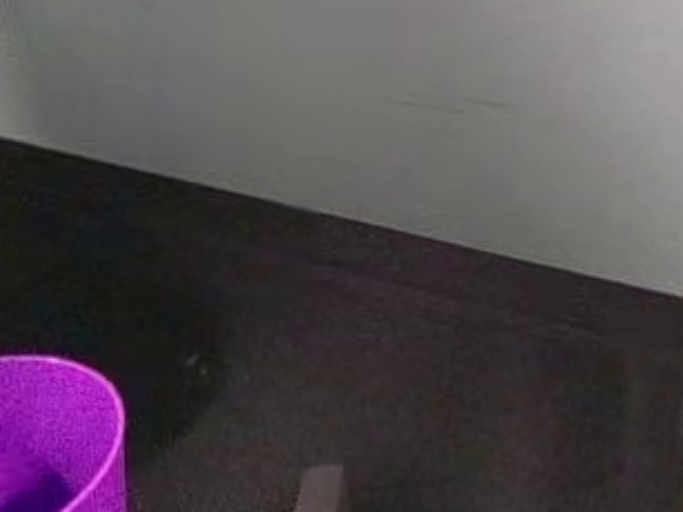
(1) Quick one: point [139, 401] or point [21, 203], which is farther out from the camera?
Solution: Point [21, 203].
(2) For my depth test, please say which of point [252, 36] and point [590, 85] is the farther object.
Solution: Point [252, 36].
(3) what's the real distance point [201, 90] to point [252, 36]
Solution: 8.8 centimetres.
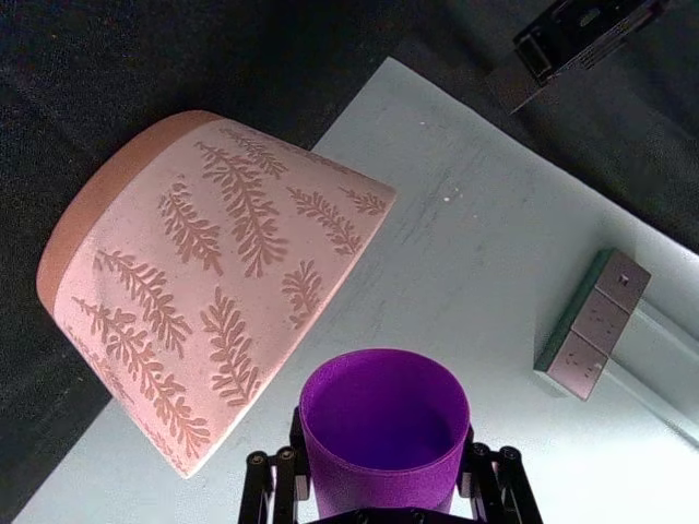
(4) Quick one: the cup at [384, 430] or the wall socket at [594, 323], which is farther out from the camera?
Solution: The wall socket.
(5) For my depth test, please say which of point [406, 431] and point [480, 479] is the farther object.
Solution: Point [406, 431].
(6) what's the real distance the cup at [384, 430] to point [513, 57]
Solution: 15.2 centimetres.
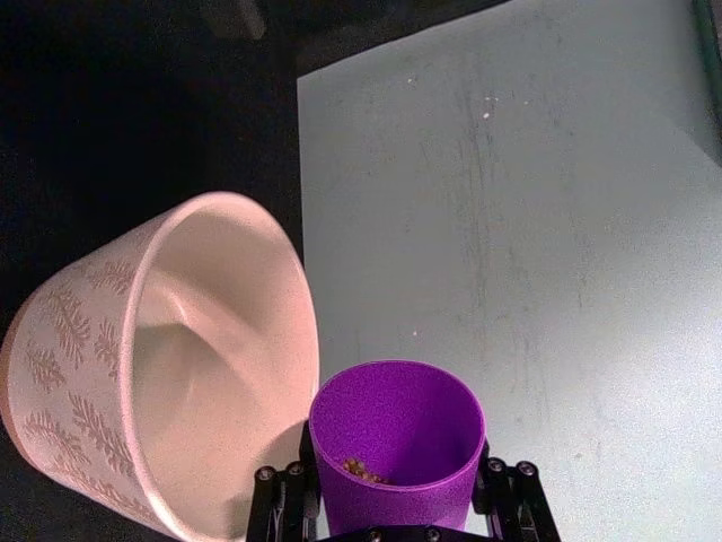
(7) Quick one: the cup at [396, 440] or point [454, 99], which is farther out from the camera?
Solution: Point [454, 99].
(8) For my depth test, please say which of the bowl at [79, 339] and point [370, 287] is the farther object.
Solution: Point [370, 287].
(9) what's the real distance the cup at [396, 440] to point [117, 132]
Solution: 19.9 centimetres.
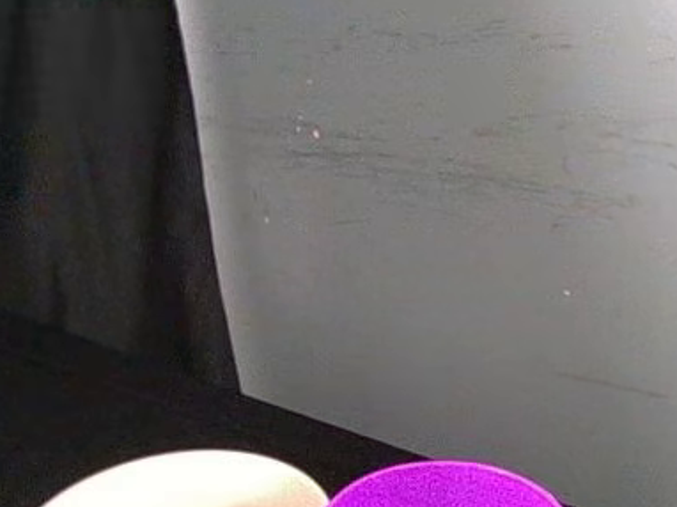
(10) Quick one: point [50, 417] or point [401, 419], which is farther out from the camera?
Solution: Point [401, 419].
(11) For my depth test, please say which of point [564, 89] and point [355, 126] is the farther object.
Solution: Point [355, 126].
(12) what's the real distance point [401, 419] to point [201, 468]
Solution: 55.9 centimetres.
